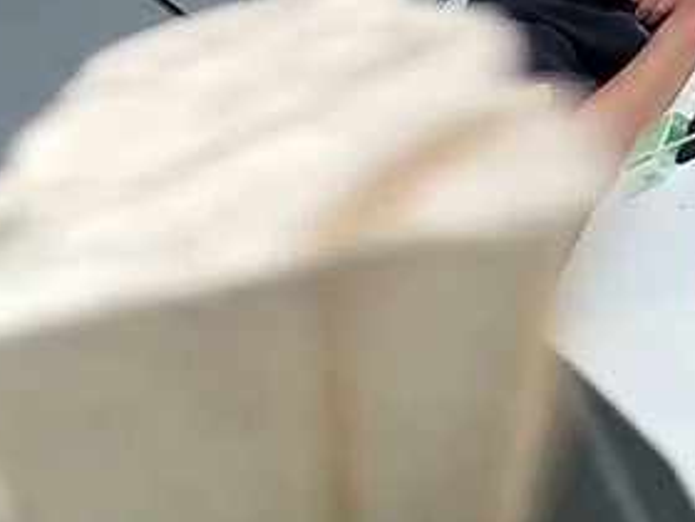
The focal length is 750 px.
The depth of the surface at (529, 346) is 5.0 centimeters.
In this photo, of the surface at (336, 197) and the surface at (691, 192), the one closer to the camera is the surface at (336, 197).
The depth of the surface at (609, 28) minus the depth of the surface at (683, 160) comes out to 25.4 centimeters.
